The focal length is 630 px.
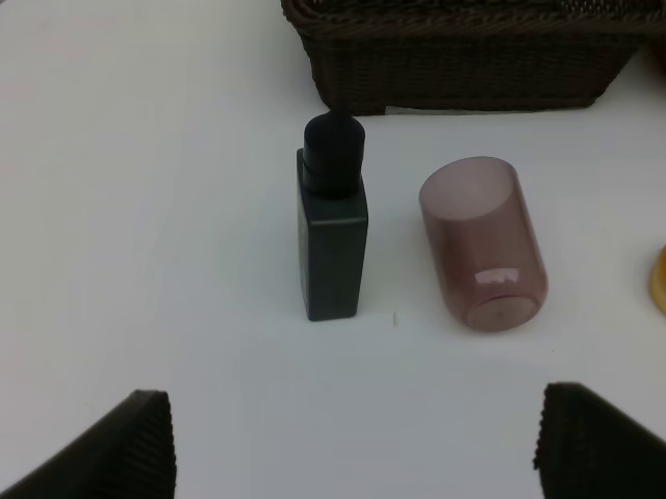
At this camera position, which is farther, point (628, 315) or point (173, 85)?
point (173, 85)

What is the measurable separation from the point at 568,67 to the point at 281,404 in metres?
0.34

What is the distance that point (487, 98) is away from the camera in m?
0.52

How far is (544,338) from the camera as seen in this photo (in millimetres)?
412

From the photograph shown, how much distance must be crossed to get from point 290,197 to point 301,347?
0.430ft

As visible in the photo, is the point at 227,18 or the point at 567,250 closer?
the point at 567,250

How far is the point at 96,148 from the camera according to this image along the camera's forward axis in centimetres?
50.9

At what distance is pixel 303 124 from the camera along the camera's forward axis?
0.53 meters

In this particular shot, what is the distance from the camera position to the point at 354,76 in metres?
0.49

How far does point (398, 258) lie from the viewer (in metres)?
0.45

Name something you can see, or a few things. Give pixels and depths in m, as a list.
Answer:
- pump bottle (333,232): 0.329 m

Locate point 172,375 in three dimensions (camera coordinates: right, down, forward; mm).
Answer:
(-97, 80, 389)

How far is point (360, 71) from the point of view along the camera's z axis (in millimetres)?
486

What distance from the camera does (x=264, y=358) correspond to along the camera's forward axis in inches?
15.67

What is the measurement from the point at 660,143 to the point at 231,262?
363mm

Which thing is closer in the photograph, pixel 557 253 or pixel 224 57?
pixel 557 253

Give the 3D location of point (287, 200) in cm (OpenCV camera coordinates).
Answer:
(-3.3, -3.5, 48.2)

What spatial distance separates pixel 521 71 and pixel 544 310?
0.626 ft
